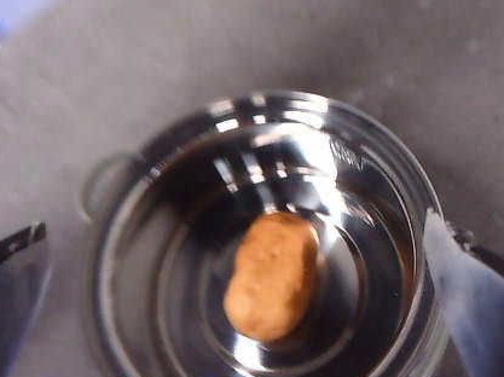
In the camera on the hand, the potato is how much up or down from the gripper center line? Use cm. 15.2 centimeters down.
Does the potato appear on the left or right relative to the tool tip? Right.
What distance along the pointing axis separates the jaws from the potato? Use cm. Approx. 18.5 centimeters.
